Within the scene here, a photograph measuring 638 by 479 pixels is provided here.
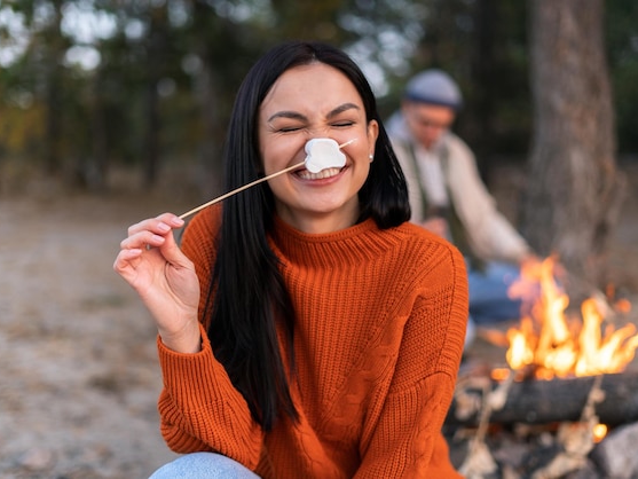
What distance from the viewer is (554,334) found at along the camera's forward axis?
123 inches

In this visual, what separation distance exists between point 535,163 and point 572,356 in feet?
8.47

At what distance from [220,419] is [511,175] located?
12.8 meters

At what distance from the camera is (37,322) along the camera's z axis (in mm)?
4949

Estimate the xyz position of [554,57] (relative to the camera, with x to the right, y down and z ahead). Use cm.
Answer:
(174, -134, 515)

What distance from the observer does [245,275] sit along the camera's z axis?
69.0 inches

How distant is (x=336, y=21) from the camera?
1145cm

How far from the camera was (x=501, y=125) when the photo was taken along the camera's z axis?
14.0 metres

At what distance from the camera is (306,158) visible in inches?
62.9

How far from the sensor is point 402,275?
1.73 metres

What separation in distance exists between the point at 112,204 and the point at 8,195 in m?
1.87

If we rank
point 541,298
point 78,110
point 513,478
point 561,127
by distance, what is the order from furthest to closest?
1. point 78,110
2. point 561,127
3. point 541,298
4. point 513,478

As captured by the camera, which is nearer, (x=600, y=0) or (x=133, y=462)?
(x=133, y=462)

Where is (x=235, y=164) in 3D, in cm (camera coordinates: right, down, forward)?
(-21, -19, 173)

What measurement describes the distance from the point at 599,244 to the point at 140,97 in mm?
15795

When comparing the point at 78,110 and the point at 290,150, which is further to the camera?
the point at 78,110

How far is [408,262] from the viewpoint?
5.71ft

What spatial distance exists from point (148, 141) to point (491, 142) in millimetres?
7697

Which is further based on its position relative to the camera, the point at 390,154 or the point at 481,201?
the point at 481,201

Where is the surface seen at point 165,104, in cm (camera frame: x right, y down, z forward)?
(-417, -366, 1902)

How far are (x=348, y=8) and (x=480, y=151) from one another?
3504 millimetres

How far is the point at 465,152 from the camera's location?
4.14 metres

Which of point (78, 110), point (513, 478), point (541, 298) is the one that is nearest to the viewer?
point (513, 478)
